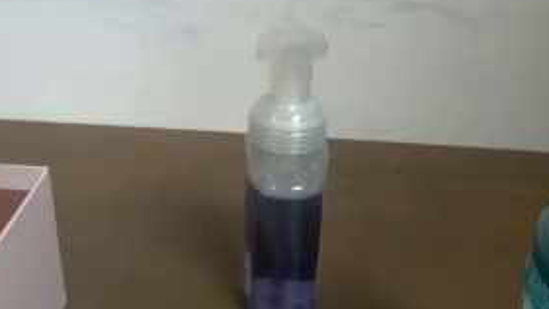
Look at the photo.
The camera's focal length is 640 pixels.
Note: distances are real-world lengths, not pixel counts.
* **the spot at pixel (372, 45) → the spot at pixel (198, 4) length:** 0.165 metres
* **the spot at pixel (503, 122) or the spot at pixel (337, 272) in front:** the spot at pixel (337, 272)
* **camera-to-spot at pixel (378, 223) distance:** 0.490 metres
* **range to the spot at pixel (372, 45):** 0.602 metres
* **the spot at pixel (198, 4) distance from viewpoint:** 0.590 metres
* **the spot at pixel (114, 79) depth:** 0.618 metres
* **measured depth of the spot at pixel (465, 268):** 0.440 metres
